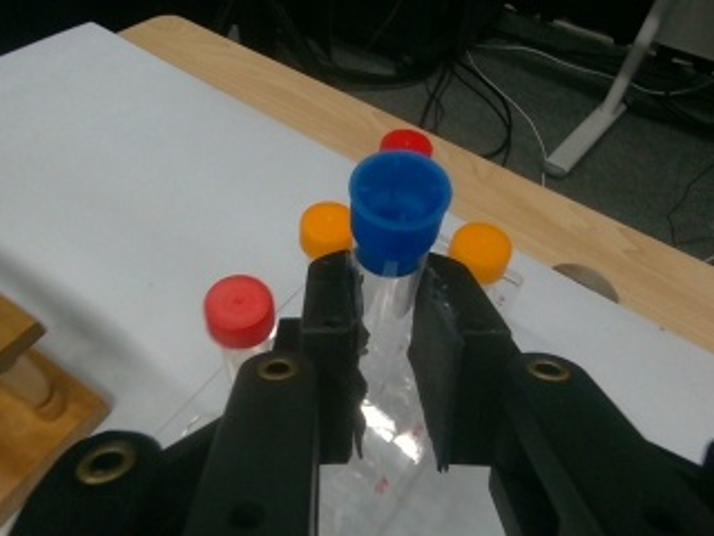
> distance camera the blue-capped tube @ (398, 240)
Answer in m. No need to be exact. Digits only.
0.07
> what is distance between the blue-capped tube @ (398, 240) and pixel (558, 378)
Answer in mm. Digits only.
30
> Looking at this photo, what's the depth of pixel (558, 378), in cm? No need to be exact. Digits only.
7
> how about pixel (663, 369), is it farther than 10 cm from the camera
yes
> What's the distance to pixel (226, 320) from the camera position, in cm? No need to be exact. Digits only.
14
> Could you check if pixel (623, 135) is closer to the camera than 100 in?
yes
